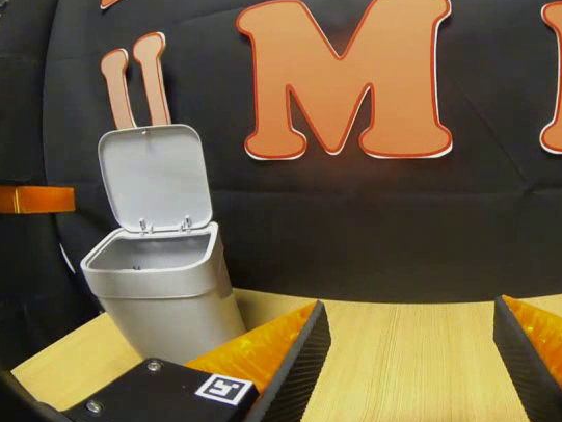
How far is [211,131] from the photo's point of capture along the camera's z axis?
62.9cm

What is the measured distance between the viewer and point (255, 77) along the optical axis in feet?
1.778

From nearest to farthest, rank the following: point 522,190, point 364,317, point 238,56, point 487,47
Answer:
point 487,47 → point 522,190 → point 238,56 → point 364,317

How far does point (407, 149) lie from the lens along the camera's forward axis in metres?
0.499

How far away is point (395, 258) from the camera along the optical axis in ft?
1.980

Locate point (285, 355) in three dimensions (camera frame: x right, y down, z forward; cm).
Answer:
(-0.3, 6.0, 11.3)

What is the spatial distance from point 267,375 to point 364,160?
486 mm

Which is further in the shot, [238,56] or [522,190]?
[238,56]

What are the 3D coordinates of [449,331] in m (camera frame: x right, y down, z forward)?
(0.288, 0.268, 0.532)

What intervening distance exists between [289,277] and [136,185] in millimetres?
378

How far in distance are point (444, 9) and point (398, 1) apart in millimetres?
75

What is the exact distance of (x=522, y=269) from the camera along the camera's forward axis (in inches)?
20.51

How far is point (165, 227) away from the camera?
0.595 m

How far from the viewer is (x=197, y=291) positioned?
0.425 metres

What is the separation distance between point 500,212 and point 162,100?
2.308 feet

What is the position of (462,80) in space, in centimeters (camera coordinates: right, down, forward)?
(26.9, -22.6, 41.6)

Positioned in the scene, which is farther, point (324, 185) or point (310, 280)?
point (310, 280)

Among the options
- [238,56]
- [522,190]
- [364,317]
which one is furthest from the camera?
[364,317]

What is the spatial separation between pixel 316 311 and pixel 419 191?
0.444 meters

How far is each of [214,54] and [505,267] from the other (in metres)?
0.725

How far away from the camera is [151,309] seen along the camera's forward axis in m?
0.428

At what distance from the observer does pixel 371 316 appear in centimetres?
63.1

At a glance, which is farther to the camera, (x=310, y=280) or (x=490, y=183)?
(x=310, y=280)
